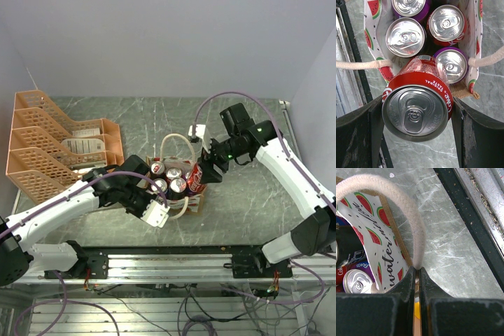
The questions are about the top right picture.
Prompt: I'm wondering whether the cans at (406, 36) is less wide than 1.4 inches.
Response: No.

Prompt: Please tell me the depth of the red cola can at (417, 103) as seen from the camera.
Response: 4.5 inches.

